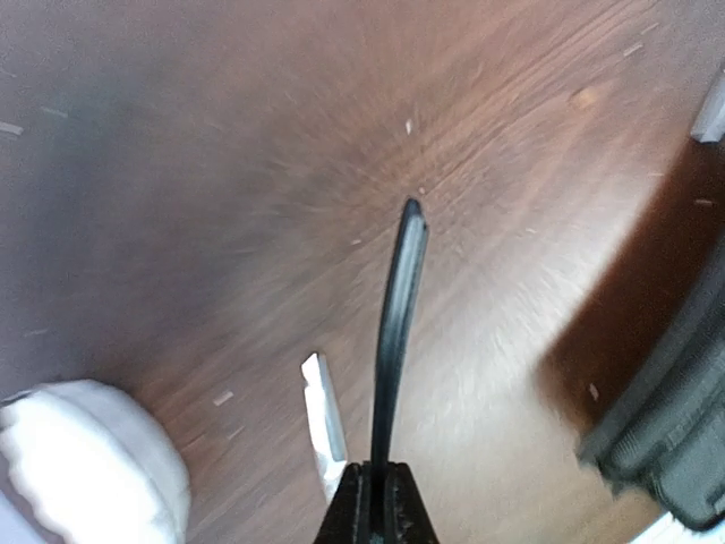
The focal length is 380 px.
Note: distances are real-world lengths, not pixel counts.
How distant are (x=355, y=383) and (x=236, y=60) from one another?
0.546ft

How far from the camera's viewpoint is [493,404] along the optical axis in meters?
0.178

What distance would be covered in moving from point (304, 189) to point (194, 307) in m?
0.081

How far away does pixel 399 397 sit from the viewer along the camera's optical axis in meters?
0.179

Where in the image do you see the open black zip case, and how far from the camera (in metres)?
[681,431], 0.167 metres

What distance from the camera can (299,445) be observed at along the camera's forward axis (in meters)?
0.188

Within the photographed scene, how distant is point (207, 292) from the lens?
175 millimetres

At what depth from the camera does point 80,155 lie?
6.47 inches

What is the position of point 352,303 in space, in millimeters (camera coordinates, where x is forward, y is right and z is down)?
(172, -9, 9)

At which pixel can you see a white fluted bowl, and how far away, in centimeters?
(79,465), 14.9 centimeters

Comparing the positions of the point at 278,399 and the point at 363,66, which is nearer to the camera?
the point at 363,66

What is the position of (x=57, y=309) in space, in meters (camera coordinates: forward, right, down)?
(0.182, -0.197, 0.017)

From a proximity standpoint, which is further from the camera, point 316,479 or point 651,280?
point 316,479

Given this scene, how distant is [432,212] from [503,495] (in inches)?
6.45

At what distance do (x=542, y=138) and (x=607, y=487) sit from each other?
0.691 feet

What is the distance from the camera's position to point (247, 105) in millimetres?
157

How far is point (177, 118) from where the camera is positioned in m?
0.159

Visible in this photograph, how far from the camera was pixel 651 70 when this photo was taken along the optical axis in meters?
0.141
